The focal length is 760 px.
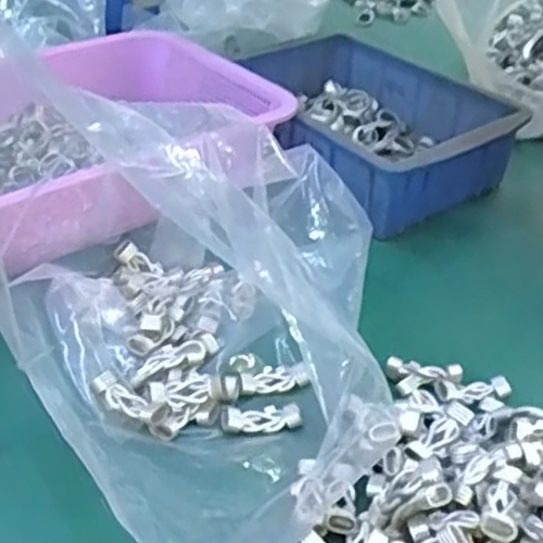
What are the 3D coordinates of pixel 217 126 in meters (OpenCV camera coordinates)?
(-0.029, -0.079, 0.414)

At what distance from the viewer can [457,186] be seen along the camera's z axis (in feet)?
2.044

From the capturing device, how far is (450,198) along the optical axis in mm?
629

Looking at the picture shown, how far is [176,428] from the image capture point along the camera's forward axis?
0.421 meters

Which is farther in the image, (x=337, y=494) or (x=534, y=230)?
(x=534, y=230)

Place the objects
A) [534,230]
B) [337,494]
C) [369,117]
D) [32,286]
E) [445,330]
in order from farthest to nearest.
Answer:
[369,117] → [534,230] → [445,330] → [32,286] → [337,494]

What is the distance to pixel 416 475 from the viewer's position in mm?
361

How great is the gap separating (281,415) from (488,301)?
0.641ft

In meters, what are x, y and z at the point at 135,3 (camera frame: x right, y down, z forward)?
(-0.167, -0.329, 0.924)

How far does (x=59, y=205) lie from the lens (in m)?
0.494

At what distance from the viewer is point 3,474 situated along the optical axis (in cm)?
40.1

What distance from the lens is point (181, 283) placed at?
51.2 centimetres

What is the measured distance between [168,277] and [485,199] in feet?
0.985

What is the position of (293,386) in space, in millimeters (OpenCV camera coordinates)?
(13, 69, 459)

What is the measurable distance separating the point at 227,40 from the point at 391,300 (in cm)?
37.4

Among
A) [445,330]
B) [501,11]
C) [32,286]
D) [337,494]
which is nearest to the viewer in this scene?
[337,494]

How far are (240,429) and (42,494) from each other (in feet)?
0.358

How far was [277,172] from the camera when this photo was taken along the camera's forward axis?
443 mm

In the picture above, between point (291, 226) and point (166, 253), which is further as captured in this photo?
point (166, 253)

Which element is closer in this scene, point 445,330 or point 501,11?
point 445,330

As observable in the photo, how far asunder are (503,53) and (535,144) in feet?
0.402

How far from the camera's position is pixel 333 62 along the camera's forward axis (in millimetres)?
750
